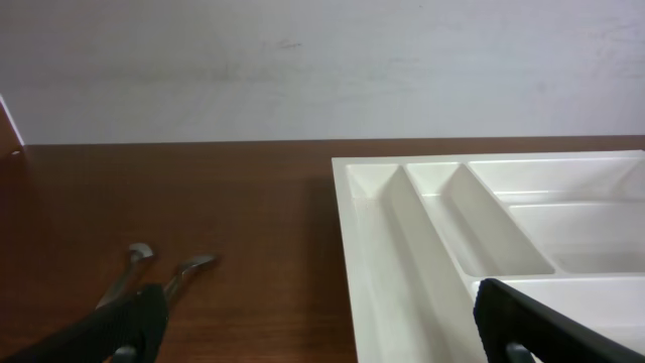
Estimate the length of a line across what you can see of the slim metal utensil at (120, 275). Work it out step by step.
Actual size ≈ 7.4 cm
Opposite edges: (98, 303), (146, 244)
Apparent size = √((146 − 98)² + (303 − 244)²) = 76 px
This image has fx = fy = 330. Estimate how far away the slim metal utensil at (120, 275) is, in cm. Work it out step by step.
Depth = focal length × actual size / apparent size = 330 × 7.4 / 76 = 32.1 cm
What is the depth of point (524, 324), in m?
0.07
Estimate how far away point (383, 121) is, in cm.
60.7
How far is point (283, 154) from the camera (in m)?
0.57
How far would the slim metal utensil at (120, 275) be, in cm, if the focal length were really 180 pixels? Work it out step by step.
Depth = focal length × actual size / apparent size = 180 × 7.4 / 76 = 17.5 cm
